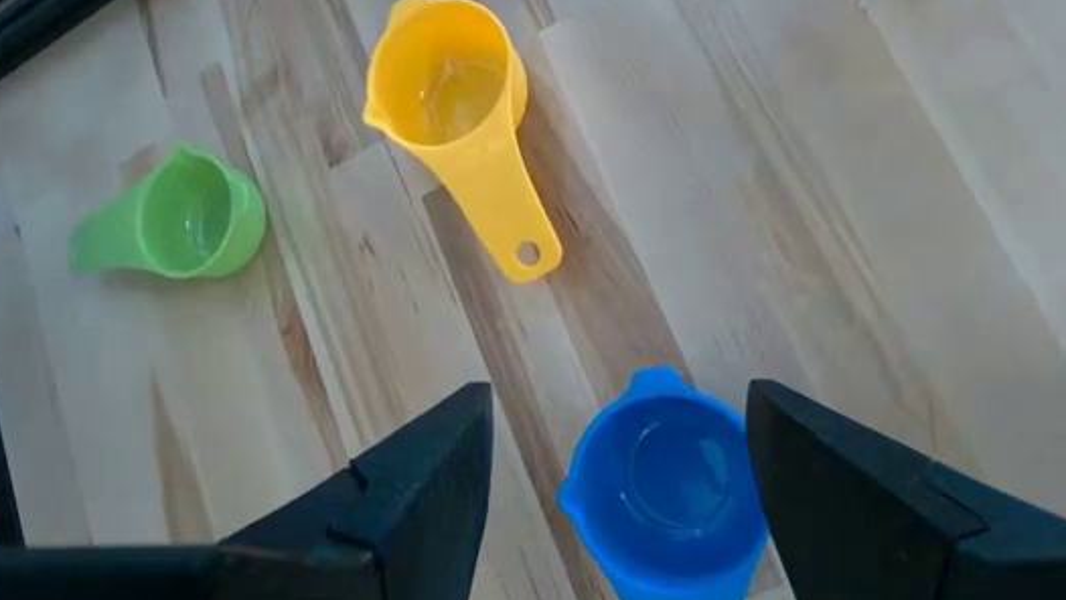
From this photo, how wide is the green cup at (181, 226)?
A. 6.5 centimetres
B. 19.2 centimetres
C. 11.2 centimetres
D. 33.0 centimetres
A. 6.5 centimetres
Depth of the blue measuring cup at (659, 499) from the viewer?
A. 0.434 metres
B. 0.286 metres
B. 0.286 metres
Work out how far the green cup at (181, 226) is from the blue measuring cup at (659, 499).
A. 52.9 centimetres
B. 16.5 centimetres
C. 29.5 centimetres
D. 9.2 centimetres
C. 29.5 centimetres
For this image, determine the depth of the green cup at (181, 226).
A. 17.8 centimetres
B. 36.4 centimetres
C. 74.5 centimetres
B. 36.4 centimetres
